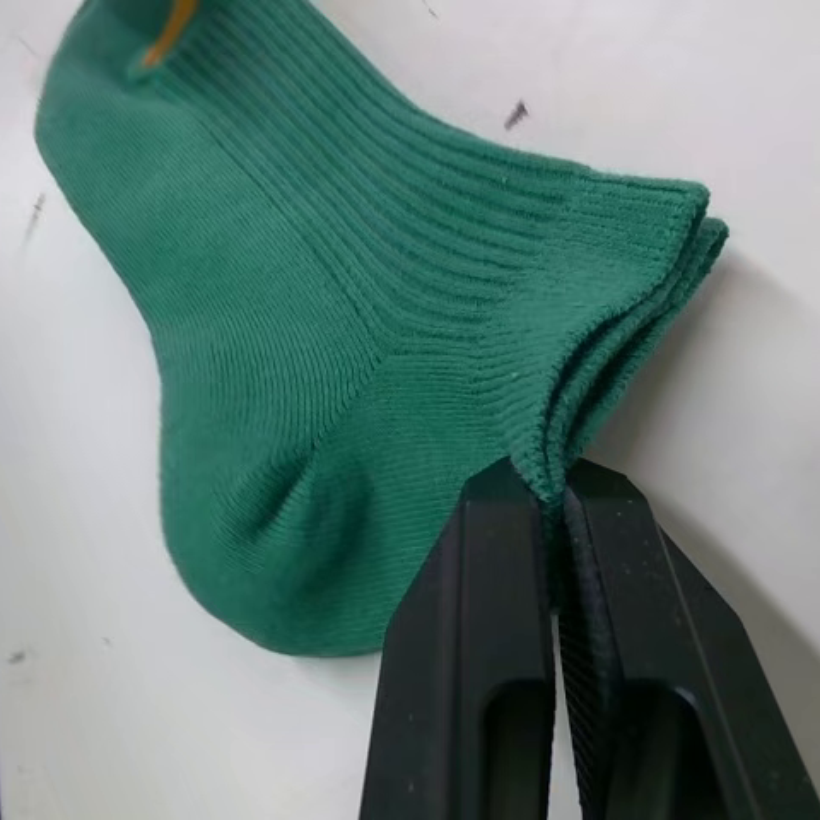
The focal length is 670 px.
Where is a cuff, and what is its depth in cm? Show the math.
Position in the image: (620, 258)
Opposite edges: (503, 437), (670, 184)
Apparent size = √((670 − 503)² + (437 − 184)²) = 303 px
True size ≈ 4.2 cm
Depth = focal length × true size ÷ apparent size = 670 × 4.2 ÷ 303 = 9.3 cm
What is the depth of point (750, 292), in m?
0.102
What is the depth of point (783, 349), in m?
0.097
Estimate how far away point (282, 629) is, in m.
0.110
